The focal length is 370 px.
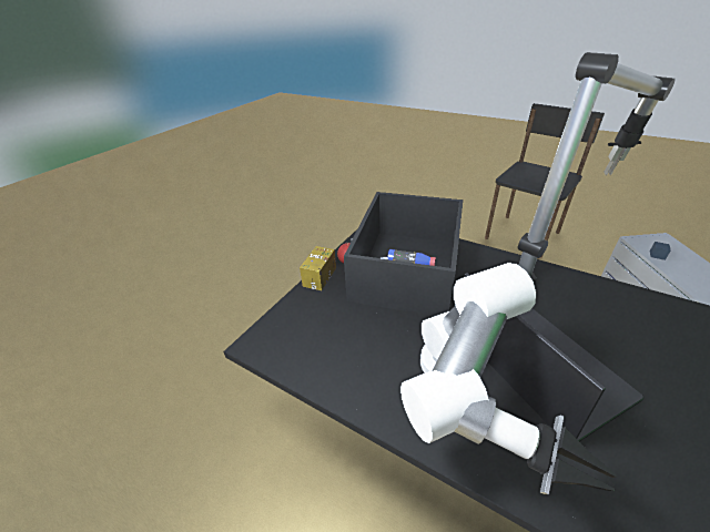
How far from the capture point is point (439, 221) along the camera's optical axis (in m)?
1.30

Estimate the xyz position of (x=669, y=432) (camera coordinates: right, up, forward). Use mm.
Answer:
(654, -347, 761)

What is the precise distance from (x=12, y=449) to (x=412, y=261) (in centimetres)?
187.9

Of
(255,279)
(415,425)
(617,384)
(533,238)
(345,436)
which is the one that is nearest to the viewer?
(415,425)

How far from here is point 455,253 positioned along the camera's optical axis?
1.00 m

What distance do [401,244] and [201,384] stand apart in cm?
121.4

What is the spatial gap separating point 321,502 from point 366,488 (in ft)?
0.58

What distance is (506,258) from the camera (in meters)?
1.25

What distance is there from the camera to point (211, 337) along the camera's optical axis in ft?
6.63

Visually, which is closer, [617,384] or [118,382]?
[617,384]

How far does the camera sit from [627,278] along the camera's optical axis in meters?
1.77

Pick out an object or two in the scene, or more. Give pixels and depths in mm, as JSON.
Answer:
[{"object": "laptop", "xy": [559, 376], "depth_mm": 685}, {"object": "box", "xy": [317, 267], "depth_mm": 1119}, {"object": "bottle", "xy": [411, 257], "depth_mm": 1056}]

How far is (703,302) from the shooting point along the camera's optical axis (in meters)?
1.43

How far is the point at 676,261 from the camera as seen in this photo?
164.0 centimetres

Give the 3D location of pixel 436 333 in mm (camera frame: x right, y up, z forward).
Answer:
(178, -147, 799)

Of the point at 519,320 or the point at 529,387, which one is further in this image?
the point at 529,387

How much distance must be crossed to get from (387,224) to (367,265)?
15.81 inches

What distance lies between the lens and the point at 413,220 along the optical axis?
52.10 inches
